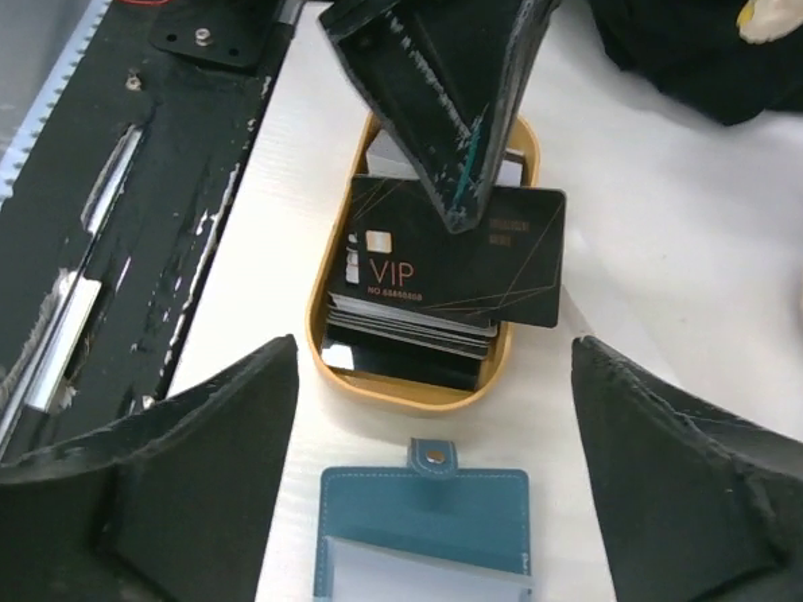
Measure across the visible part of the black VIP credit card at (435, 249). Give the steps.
Actual size ≈ 8.0 cm
Edges: (359, 244), (561, 259)
Size in the image = sqrt((561 - 359)^2 + (259 - 244)^2) = 203 px
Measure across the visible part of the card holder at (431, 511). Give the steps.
Actual size ≈ 10.2 cm
Edges: (318, 527), (527, 502)
Size in the image = sqrt((527 - 318)^2 + (527 - 502)^2) = 210 px
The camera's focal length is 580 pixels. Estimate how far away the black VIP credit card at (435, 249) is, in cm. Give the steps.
Depth = focal length * actual size / size in the image = 580 * 8.0 / 203 = 22.9 cm
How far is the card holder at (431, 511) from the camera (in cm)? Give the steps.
Depth = focal length * actual size / size in the image = 580 * 10.2 / 210 = 28.2 cm
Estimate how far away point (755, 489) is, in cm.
6.3
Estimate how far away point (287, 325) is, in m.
0.321
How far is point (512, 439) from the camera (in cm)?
31.5
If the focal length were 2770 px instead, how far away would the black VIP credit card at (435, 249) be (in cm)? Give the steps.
Depth = focal length * actual size / size in the image = 2770 * 8.0 / 203 = 109.2 cm
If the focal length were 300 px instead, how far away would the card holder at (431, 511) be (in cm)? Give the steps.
Depth = focal length * actual size / size in the image = 300 * 10.2 / 210 = 14.6 cm
